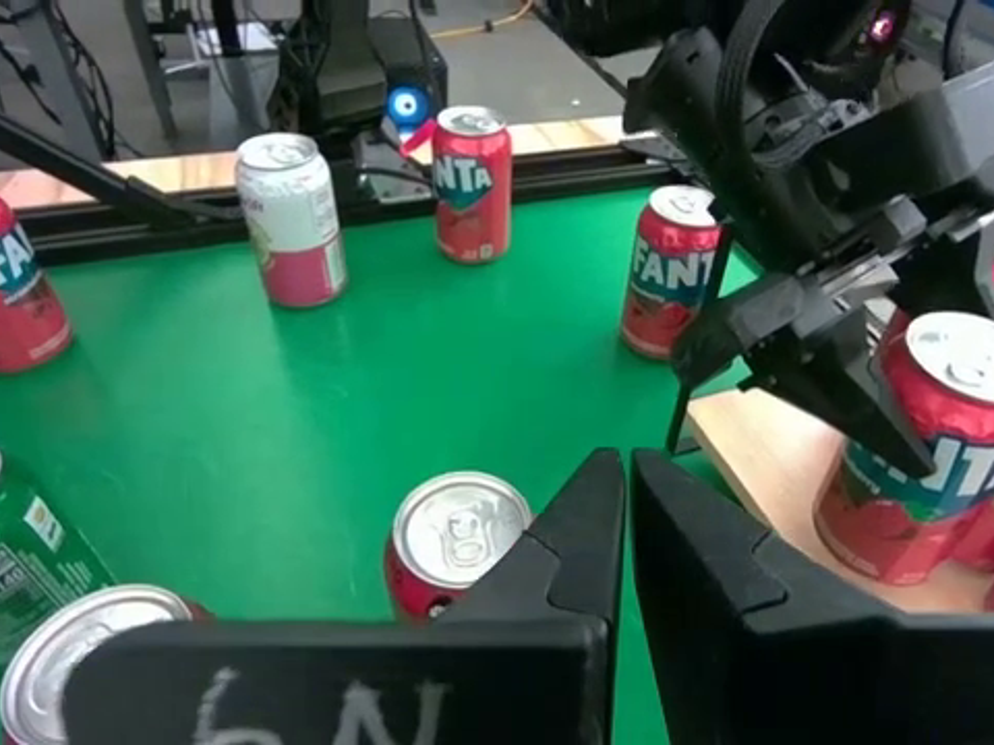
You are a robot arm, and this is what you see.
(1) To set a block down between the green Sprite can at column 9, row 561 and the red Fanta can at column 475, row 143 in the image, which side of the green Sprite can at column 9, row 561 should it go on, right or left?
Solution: Right
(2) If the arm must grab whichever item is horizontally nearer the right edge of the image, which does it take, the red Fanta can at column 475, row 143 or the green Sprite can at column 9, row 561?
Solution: The red Fanta can
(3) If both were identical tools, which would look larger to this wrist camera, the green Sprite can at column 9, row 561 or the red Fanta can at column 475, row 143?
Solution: The green Sprite can
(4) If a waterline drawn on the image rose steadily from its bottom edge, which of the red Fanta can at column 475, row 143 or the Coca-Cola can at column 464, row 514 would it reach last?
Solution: The red Fanta can
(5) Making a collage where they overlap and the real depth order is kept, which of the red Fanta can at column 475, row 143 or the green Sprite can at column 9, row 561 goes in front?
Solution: The green Sprite can
